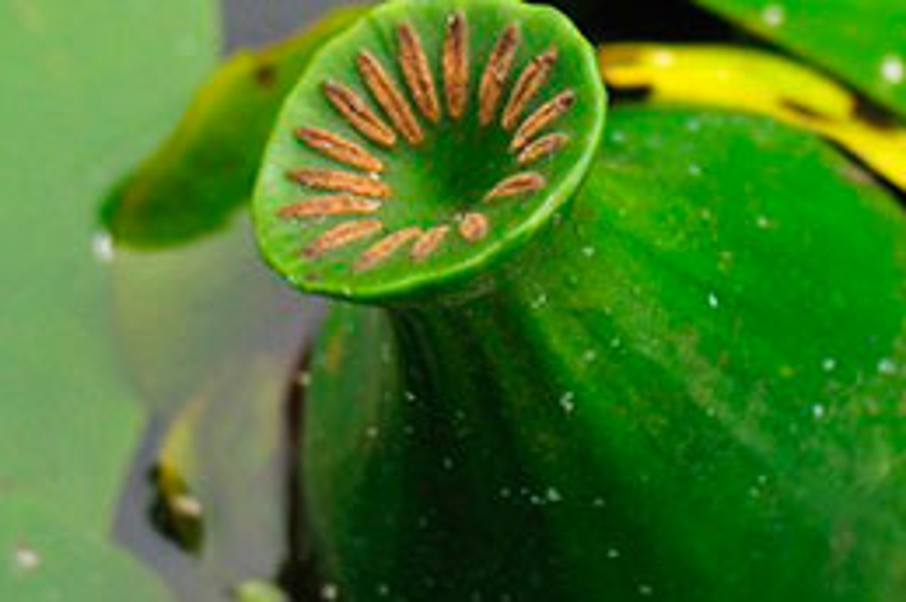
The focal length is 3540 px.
depth of the seed pod disc top @ 428,145
(A) 29cm (B) 15cm (C) 8cm
(B)
I want to know how far the green seed pod @ 610,414 is from the camera.
(A) 34cm (B) 7cm (C) 16cm
(C)
Compared to the spot at pixel 617,225, how much farther from the lens is the spot at pixel 12,558?
(A) 3cm (B) 29cm (C) 14cm (D) 7cm
(A)
Tell me the distance from the viewpoint to the spot at pixel 362,68.
(A) 21cm (B) 31cm (C) 15cm
(C)
